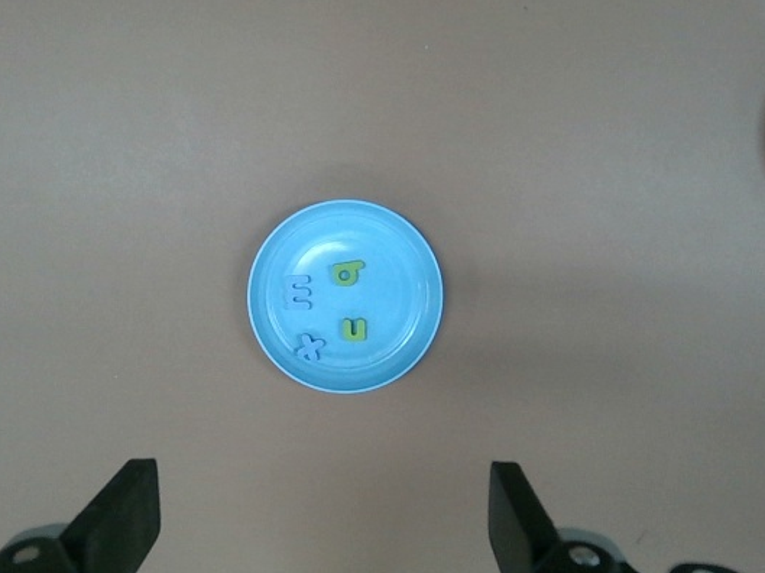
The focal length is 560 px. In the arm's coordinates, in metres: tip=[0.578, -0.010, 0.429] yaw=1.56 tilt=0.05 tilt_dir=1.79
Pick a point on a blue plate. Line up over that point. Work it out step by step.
Blue plate: pixel (346, 290)
Going straight down, the gripper lands at: (331, 308)
Gap right in the picture ≈ 0.015 m
Gap up in the picture ≈ 0.019 m
Picture right, in the arm's axes = (cos(yaw), sin(yaw)) = (cos(1.56), sin(1.56)) = (0.011, 1.000)
Picture up, in the arm's axes = (-sin(yaw), cos(yaw)) = (-1.000, 0.011)
Move = gap right × picture right + gap up × picture up = 0.015 × (0.011, 1.000) + 0.019 × (-1.000, 0.011) = (-0.019, 0.015) m
New position = tip + move = (0.578, -0.010) + (-0.019, 0.015) = (0.559, 0.005) m
Distance to move = √((-0.019)² + 0.015²) = 0.024 m
Lined up already (within 0.02 m)? 0.024 ≥ 0.02, so no
